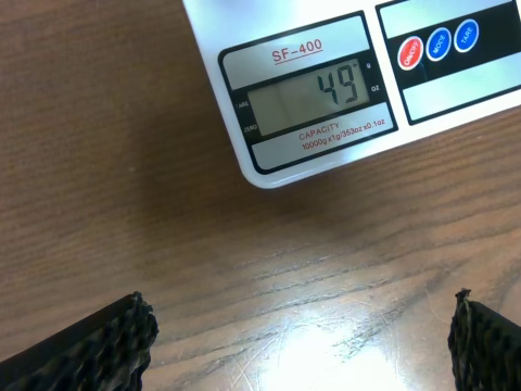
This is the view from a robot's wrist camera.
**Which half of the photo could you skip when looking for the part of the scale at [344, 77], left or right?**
left

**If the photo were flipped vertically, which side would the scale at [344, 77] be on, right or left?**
right

